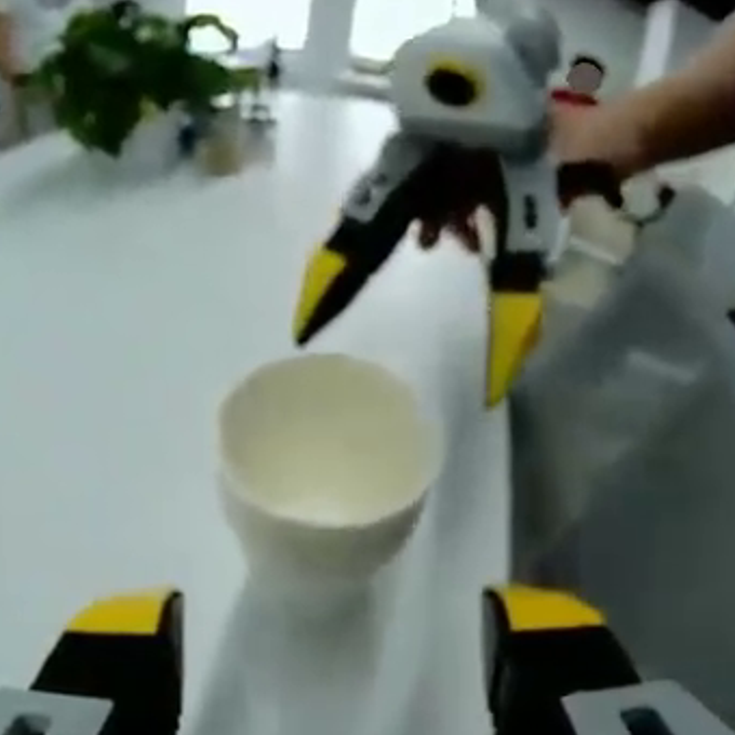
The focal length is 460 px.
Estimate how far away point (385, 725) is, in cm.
17.2
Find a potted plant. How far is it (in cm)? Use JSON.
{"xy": [124, 72], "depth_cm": 47.4}
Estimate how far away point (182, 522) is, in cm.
24.1
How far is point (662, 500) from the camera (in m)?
0.198
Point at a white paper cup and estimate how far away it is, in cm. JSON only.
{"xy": [329, 444], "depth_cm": 16.6}
